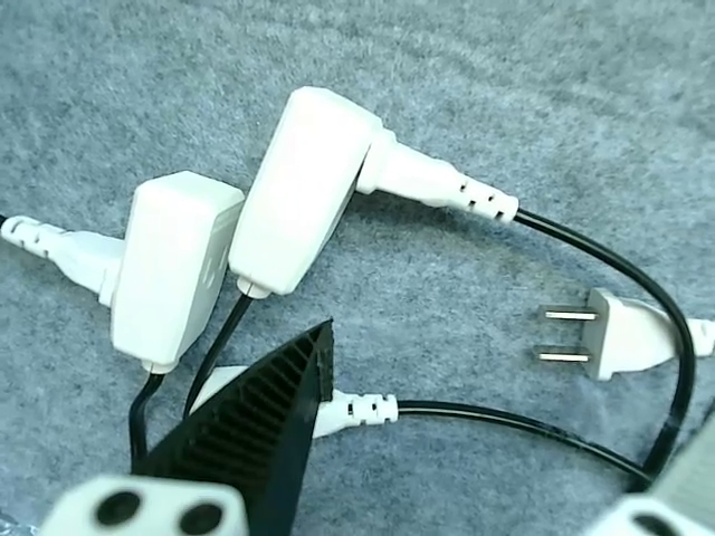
[request] i need the depth for pixel x=337, y=381
I need it in centimetres. Round it. Use a full sentence.
[reply] From where the picture was taken, pixel x=337, y=381 is about 16 centimeters away.
[request] From this vantage point, how far off is pixel x=695, y=163 (centimetres)? Round it. Use a full sentence.
[reply] The range from the camera to pixel x=695, y=163 is 13 centimeters.
[request] How much distance separates the camera from pixel x=63, y=153 (centimetres)? Round it. Use a full sentence.
[reply] The camera sees pixel x=63, y=153 at a depth of 15 centimeters.
[request] Quick one: pixel x=572, y=77 nearer the lens than pixel x=349, y=250? Answer yes or no.
[reply] Yes
[request] For my depth test, please say which of pixel x=34, y=460 and pixel x=713, y=388 is the farther object. Use a full sentence.
[reply] Between pixel x=34, y=460 and pixel x=713, y=388, the one lying at greater depth is pixel x=34, y=460.
